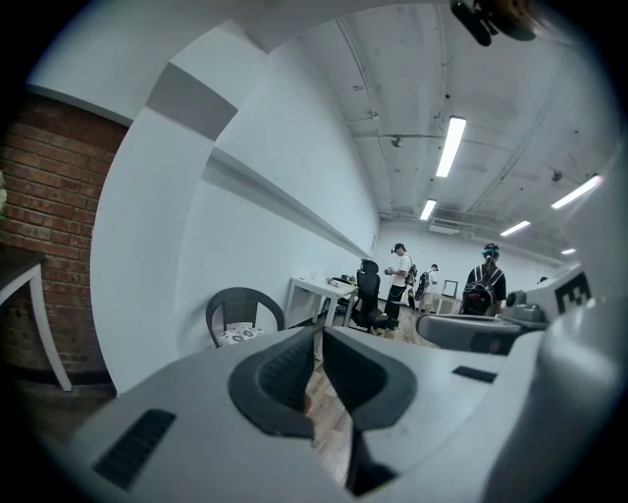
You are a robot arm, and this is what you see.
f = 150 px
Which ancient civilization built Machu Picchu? The Inca
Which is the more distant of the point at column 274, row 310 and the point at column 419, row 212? The point at column 419, row 212 sits farther back.
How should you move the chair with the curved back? Grip its frame firmly and lift it slowly
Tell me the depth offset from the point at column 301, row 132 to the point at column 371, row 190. It's 2.36 m farther away.
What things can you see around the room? Chairs, a white table, people, ceiling lights, a brick wall
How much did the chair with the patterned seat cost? I can't tell its price from what I see.
